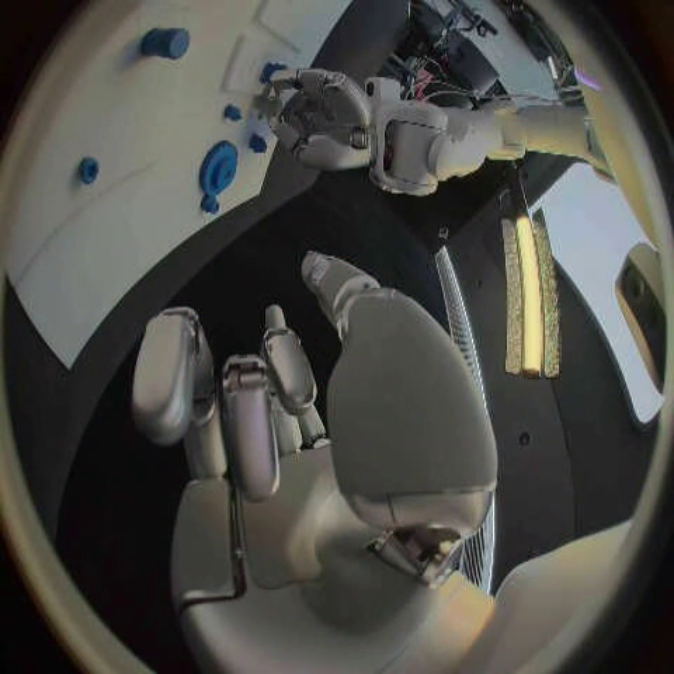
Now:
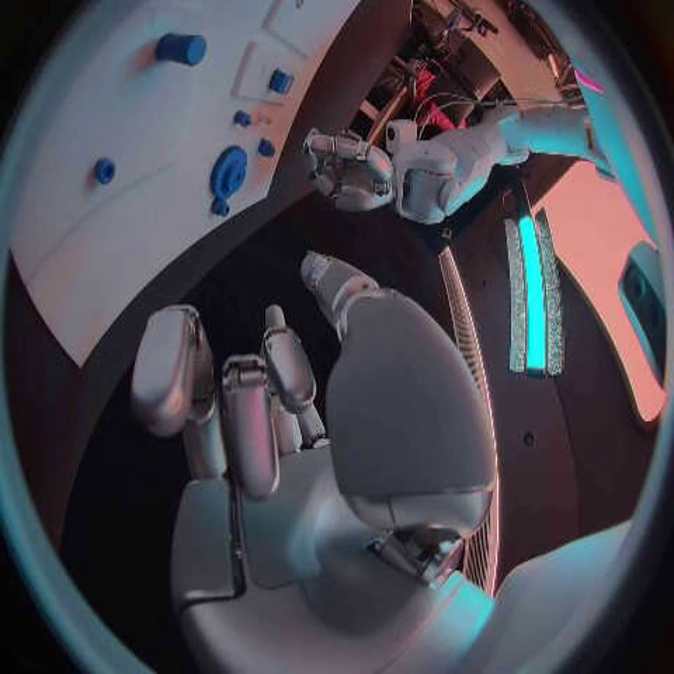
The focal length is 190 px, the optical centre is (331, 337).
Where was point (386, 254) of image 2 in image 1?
[383, 254]
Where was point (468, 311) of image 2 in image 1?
[464, 311]
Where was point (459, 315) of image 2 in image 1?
[455, 315]
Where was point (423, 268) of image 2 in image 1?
[419, 269]
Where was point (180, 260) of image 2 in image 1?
[169, 259]
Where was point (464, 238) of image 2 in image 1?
[460, 238]
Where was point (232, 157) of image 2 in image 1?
[222, 153]
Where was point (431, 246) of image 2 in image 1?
[427, 245]
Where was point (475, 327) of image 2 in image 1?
[471, 328]
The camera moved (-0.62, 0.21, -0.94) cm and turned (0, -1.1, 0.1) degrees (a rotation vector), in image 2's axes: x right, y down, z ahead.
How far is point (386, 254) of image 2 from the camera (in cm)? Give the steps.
Match in image 1: (383, 254)
Lens distortion: too large to triangulate
Depth ≈ 160.3 cm
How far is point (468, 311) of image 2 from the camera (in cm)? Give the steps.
Match in image 1: (464, 311)
Lens distortion: too large to triangulate
Depth ≈ 166.6 cm
